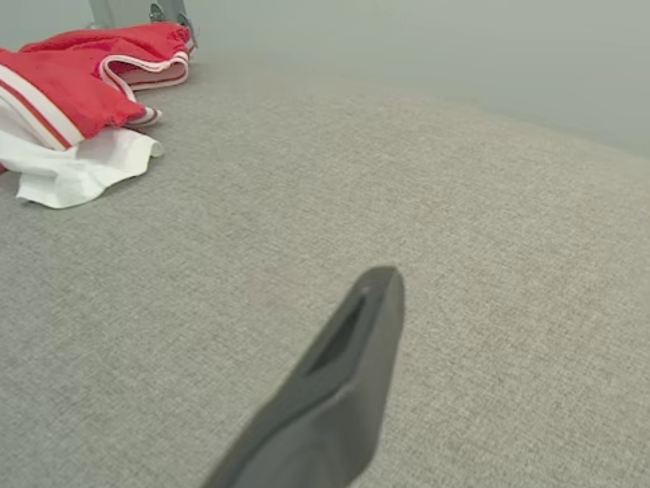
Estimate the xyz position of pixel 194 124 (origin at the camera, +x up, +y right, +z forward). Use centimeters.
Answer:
(8.0, -8.5, 48.1)

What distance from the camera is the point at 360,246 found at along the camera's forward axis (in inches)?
13.23

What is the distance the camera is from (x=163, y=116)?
0.498m

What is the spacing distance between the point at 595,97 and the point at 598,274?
1.533 feet

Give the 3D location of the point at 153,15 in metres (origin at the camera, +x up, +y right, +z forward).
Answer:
(0.365, -0.265, 1.151)

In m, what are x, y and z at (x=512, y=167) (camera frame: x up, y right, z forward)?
(0.047, 0.112, 0.392)

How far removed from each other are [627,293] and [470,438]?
10.9 centimetres

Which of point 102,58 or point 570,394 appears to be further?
point 102,58

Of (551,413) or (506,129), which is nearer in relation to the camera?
(551,413)

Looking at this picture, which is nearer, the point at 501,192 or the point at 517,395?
the point at 517,395

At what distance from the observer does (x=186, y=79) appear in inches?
21.99

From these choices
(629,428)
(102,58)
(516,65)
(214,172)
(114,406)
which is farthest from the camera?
(516,65)

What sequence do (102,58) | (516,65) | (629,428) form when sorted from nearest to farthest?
1. (629,428)
2. (102,58)
3. (516,65)

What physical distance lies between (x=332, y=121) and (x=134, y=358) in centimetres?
23.1

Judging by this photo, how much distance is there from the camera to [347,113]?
1.584ft

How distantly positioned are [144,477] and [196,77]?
382mm

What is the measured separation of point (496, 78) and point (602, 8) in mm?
163

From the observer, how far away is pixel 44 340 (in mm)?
316

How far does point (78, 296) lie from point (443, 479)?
0.638ft

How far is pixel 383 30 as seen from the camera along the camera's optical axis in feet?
2.840

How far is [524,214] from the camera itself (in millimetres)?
346

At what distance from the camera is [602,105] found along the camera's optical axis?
0.690m

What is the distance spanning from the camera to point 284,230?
1.172ft
